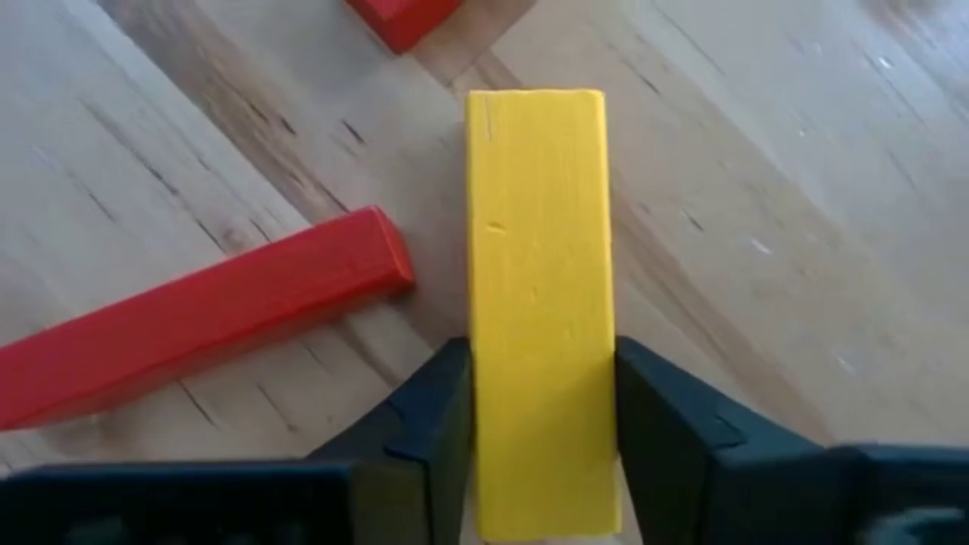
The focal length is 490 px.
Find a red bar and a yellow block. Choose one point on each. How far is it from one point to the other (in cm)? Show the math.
Red bar: pixel (106, 356), depth ≈ 9.0 cm
Yellow block: pixel (542, 327), depth ≈ 9.4 cm
Difference in the image plane ≈ 8.1 cm
Depth difference = 9.4 − 9.0 = 0.4 cm
Straight-line distance = √(difference in the image plane² + depth difference²) = √(8.1² + 0.4²) = 8.1 cm
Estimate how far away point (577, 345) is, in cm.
9.4
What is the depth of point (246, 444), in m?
0.099
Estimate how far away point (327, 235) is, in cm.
9.3
